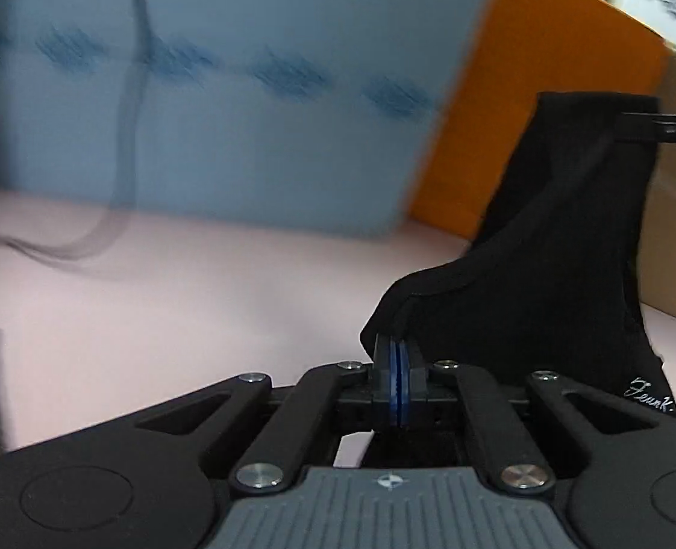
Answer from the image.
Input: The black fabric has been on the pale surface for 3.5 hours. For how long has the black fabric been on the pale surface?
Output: 3.5 hours.
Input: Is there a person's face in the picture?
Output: No, there is no face in view.
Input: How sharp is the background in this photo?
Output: Soft and blurry.
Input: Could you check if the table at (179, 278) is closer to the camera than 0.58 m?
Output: Yes.
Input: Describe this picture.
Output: A black gripper is in front of a piece of black fabric with white script lettering, on a pale pinkish surface with blue and orange panels behind.
